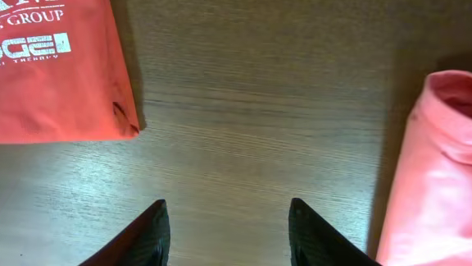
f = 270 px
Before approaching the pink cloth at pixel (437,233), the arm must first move 17.6 centimetres right and 11.4 centimetres down.
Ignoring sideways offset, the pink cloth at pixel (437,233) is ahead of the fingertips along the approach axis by 8.8 centimetres.
